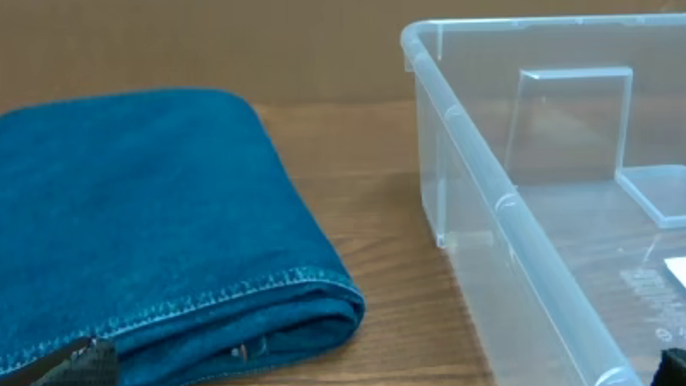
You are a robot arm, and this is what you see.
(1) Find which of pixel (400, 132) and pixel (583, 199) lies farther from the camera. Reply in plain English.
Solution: Pixel (400, 132).
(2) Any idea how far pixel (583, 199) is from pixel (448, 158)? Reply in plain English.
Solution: The distance is about 180 mm.
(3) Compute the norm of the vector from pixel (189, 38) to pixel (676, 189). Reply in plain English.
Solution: 476 mm or so.
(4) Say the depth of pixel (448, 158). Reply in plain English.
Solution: Its depth is about 303 mm.
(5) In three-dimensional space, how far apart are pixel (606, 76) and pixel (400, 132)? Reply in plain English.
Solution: I'd say 197 mm.
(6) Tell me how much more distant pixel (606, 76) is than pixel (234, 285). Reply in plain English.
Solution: About 139 mm further away.
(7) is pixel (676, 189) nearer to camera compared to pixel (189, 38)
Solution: yes
